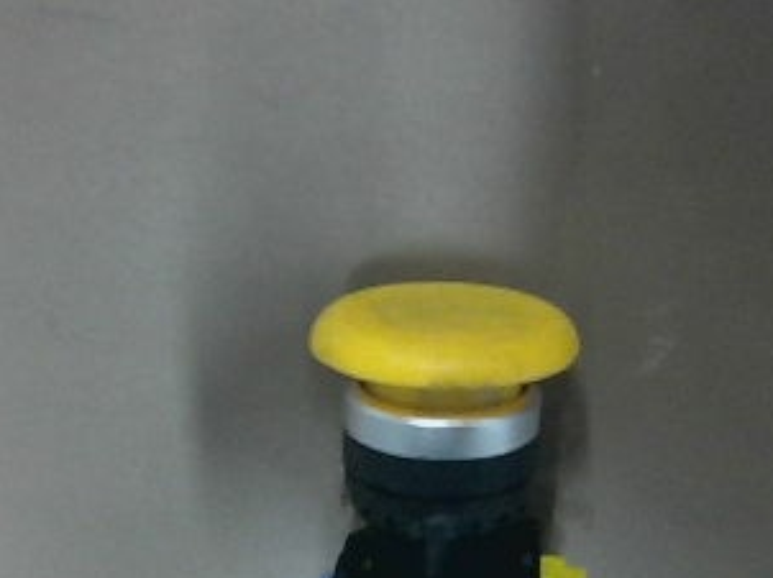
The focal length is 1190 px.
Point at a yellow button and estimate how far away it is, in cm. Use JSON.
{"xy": [441, 341], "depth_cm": 16.3}
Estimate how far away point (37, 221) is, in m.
0.19
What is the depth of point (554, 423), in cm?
19.7
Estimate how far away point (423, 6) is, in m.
0.18
